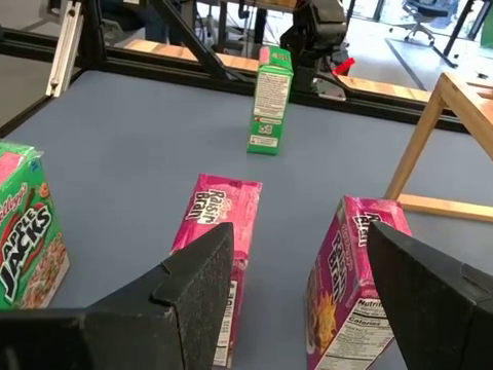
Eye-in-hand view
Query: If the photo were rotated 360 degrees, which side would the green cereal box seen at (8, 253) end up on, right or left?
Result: left
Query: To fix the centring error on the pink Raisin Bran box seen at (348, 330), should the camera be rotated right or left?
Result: right
